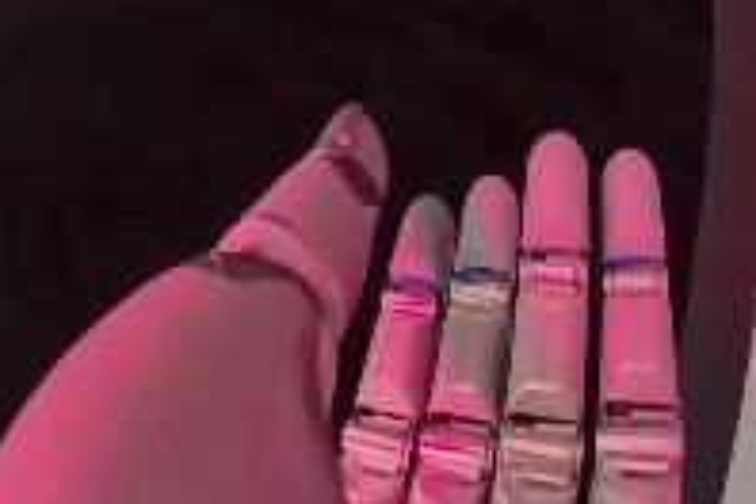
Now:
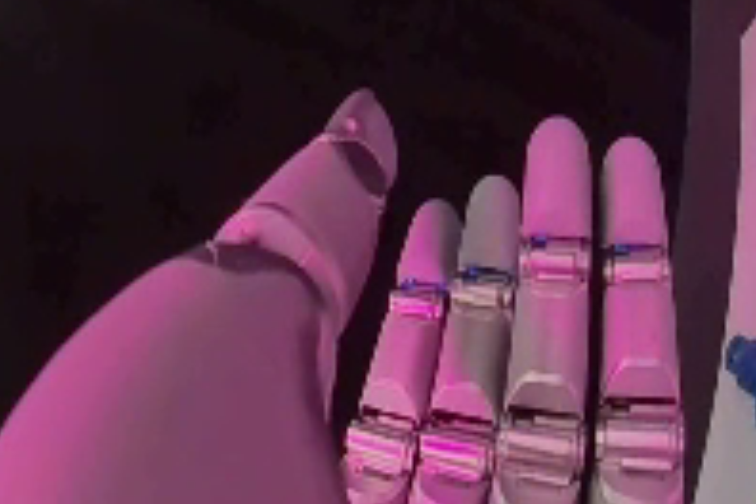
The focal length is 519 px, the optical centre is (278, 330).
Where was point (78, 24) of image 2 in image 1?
[91, 1]
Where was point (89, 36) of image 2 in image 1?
[103, 12]
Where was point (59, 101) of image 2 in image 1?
[73, 77]
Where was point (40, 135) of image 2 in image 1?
[53, 112]
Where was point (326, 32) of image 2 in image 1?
[344, 8]
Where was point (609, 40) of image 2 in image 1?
[626, 20]
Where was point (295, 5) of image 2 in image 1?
out of view
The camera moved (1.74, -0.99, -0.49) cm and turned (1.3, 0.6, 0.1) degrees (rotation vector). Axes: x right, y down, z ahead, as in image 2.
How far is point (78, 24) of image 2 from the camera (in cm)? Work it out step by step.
Match in image 1: (91, 1)
Lens distortion: too large to triangulate
Depth ≈ 82.2 cm
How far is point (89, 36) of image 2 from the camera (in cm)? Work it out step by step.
Match in image 1: (103, 12)
Lens distortion: too large to triangulate
Depth ≈ 80.7 cm
